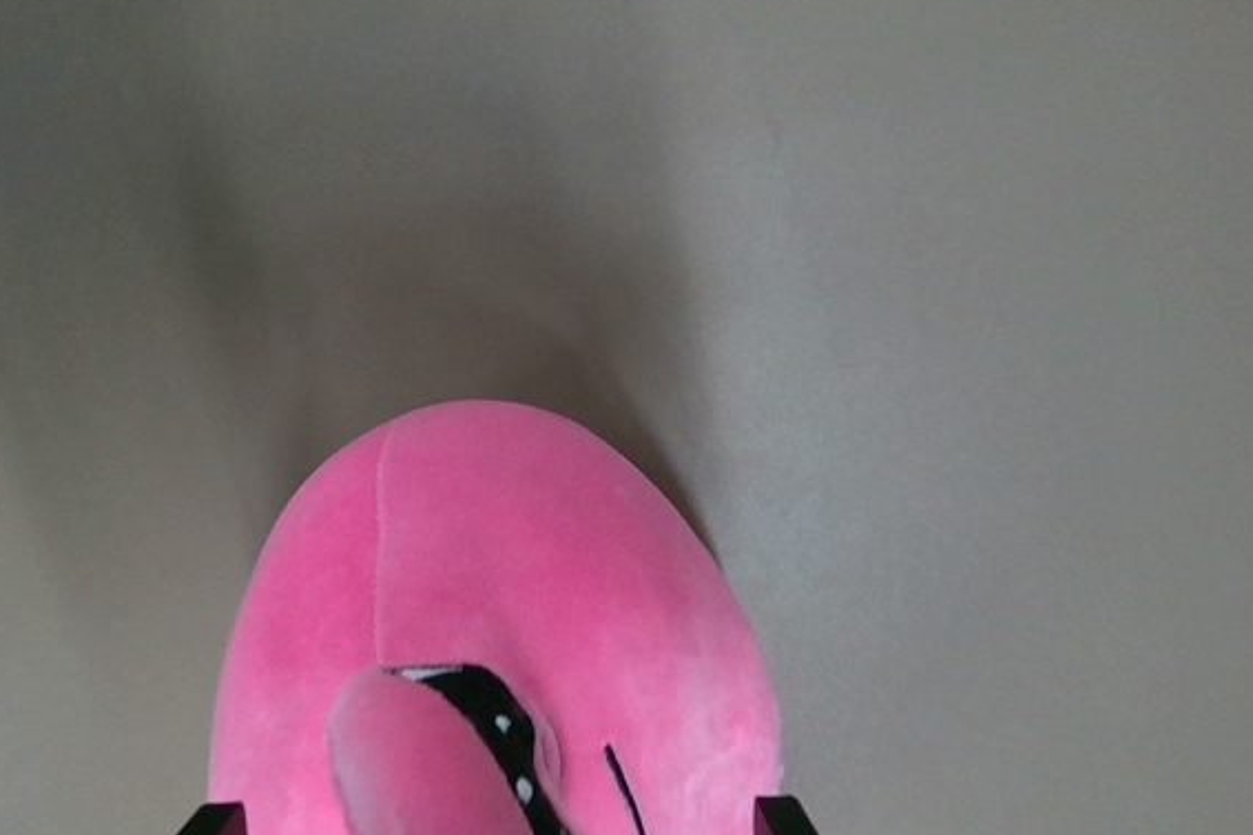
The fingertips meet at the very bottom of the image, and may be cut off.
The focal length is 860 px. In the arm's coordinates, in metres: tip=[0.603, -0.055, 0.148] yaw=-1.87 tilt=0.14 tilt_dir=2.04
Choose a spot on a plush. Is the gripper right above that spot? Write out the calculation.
Plush: pixel (496, 718)
Going straight down, the gripper lands at: (502, 813)
Gap right in the picture ≈ -0.003 m
Gap up in the picture ≈ 0.015 m
Picture right, in the arm's axes = (cos(yaw), sin(yaw)) = (cos(-1.87), sin(-1.87)) = (-0.295, -0.956)
Picture up, in the arm's axes = (-sin(yaw), cos(yaw)) = (0.956, -0.295)
Move = gap right × picture right + gap up × picture up = -0.003 × (-0.295, -0.956) + 0.015 × (0.956, -0.295) = (0.015, -0.002) m
Target = tip + move = (0.603, -0.055) + (0.015, -0.002) = (0.618, -0.057) m
Length of the move = √(0.015² + (-0.002)²) = 0.015 m
Lined up (within 0.02 m)? 0.015 < 0.02, so yes
